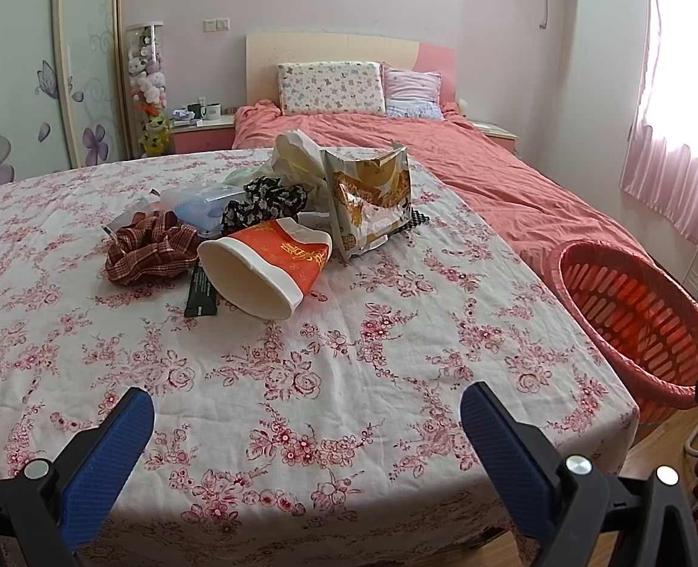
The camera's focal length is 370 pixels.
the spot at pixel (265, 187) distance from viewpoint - 332 mm.
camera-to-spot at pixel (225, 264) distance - 258 mm.
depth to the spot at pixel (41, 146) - 1136 mm.
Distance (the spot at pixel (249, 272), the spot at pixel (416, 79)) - 2528 mm.
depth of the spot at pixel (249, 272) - 249 mm.
